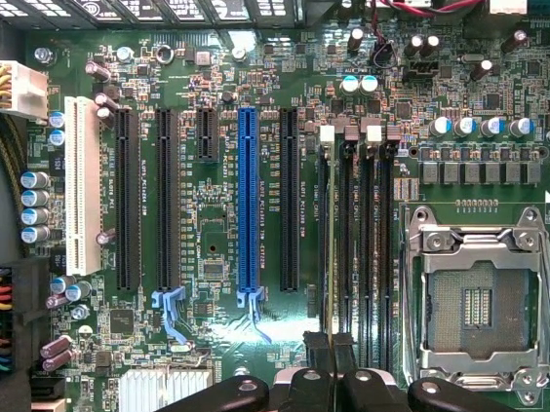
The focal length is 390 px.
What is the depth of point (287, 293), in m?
0.20
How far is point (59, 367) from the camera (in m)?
0.20
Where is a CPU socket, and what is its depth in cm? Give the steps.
Position in the image: (482, 331)
Opposite edges: (482, 227), (482, 390)
Size in pixels = 390 − 227 = 163 px
Real size ≈ 8.3 cm
Depth = focal length × real size ÷ size in pixels = 390 × 8.3 ÷ 163 = 19.9 cm
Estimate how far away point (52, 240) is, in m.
0.20
